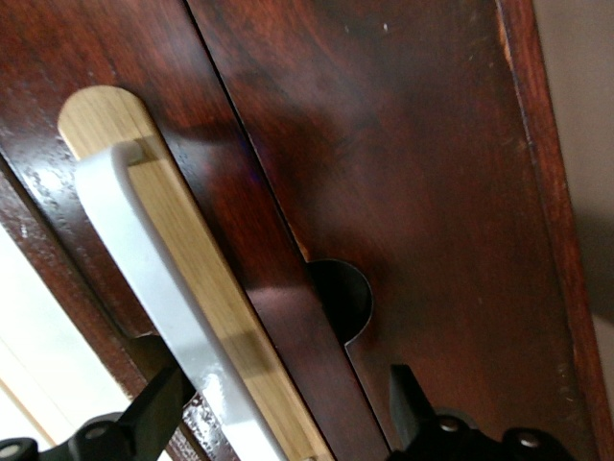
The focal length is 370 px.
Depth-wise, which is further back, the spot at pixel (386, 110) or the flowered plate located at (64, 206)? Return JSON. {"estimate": null}
